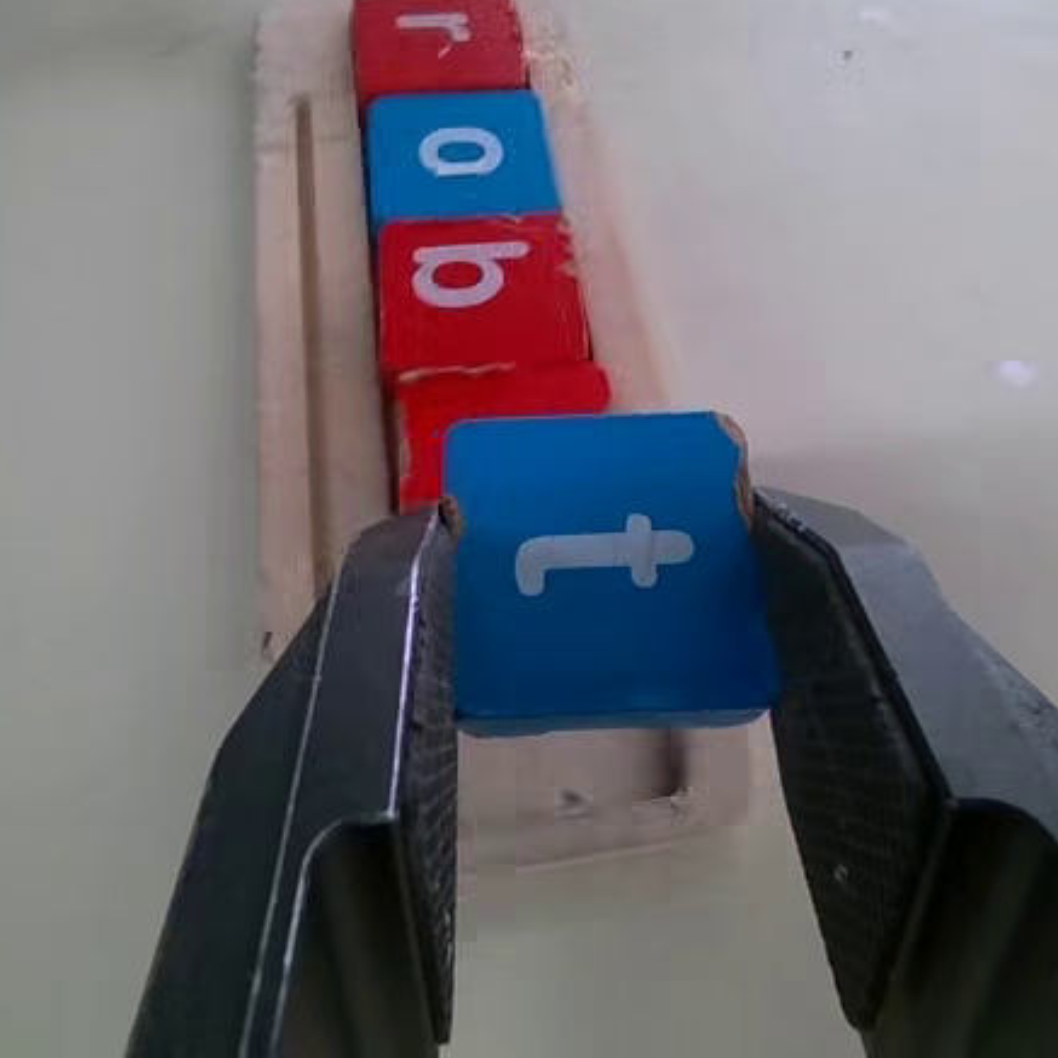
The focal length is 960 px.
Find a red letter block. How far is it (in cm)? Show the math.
Location: (444, 39)
Edges: (353, 50), (519, 30)
Apparent size = sqrt((519 - 353)^2 + (50 - 30)^2) = 167 px
Physical size ≈ 3.2 cm
Depth = focal length * physical size / apparent size = 960 * 3.2 / 167 = 18.4 cm
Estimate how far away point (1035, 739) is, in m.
0.060
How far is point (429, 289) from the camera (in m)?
0.151
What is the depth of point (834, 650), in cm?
7.1
